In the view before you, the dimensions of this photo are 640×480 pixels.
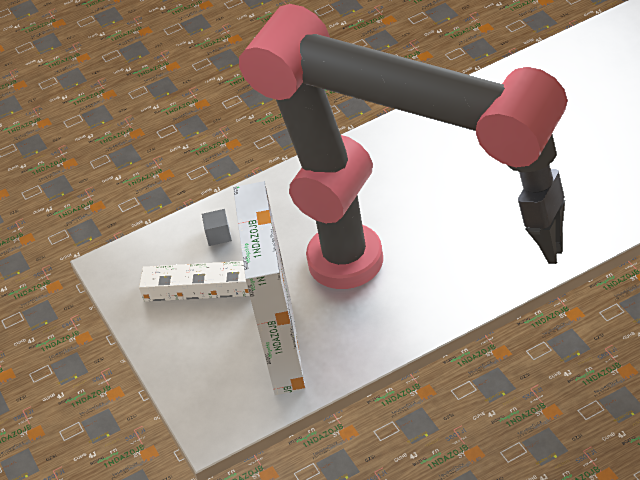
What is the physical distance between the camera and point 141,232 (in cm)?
260.7

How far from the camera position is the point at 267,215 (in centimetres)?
220.0

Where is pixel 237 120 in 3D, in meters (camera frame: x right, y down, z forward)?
(-0.227, -0.328, 4.049)

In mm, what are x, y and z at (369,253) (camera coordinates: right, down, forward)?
(82, 22, 2452)

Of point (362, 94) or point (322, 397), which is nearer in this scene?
point (362, 94)

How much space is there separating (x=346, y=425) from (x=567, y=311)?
591mm

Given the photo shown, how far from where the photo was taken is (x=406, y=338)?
2.36 metres

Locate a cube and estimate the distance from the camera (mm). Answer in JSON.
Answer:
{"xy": [216, 227], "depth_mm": 2532}

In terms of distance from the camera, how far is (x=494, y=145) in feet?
6.81

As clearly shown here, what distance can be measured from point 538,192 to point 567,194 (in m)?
0.41

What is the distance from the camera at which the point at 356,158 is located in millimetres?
2328

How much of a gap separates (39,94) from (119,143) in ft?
1.17

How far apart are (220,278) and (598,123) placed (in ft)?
2.44

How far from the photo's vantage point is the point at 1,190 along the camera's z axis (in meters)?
3.98

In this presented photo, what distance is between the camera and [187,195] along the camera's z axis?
3871mm

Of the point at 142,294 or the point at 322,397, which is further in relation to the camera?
the point at 142,294

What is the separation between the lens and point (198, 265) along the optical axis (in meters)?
2.48

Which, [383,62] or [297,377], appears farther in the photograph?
[297,377]
